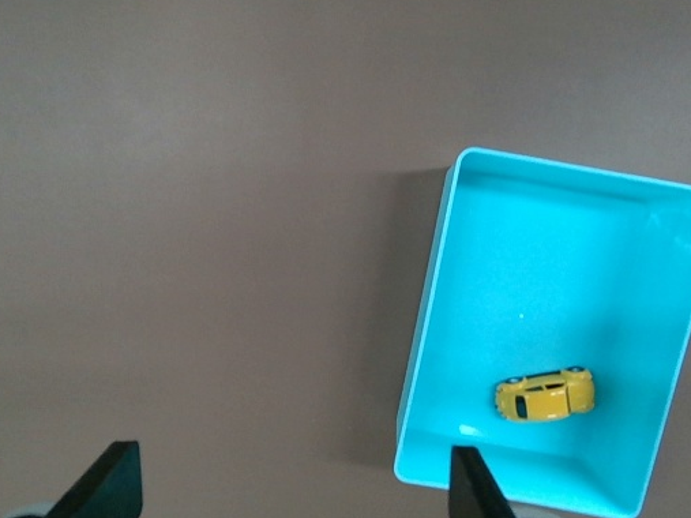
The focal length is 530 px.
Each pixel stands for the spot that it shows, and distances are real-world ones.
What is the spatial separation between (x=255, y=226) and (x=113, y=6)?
0.278 m

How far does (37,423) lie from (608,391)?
2.153 feet

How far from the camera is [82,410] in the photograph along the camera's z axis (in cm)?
60.7

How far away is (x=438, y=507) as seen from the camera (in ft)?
2.013

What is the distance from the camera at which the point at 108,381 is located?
23.73 inches

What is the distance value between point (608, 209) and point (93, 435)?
63.9cm

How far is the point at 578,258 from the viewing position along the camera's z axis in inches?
22.78

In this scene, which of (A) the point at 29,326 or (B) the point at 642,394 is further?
(A) the point at 29,326

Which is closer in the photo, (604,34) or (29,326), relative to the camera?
(604,34)

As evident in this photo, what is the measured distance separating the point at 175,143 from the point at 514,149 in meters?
0.366

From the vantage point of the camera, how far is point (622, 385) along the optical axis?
21.92 inches

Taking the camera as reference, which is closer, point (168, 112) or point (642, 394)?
point (642, 394)

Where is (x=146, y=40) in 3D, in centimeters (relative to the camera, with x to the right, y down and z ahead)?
(-21.3, -23.4, 55.9)

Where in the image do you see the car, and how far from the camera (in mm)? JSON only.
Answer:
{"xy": [545, 397], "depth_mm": 560}

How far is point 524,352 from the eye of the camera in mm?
593

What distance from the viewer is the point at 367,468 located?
609mm

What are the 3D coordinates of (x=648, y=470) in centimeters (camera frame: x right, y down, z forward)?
(28.4, 19.9, 49.4)

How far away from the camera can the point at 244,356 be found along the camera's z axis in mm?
596
